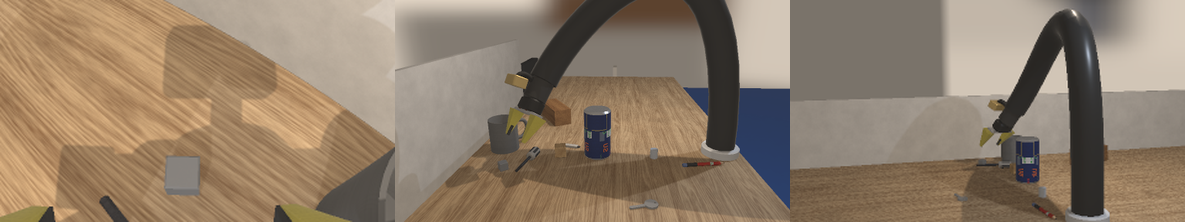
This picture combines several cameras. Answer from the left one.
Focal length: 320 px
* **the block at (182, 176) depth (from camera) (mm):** 169
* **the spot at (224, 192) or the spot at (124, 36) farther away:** spot at (124, 36)
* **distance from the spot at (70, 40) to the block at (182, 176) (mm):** 151
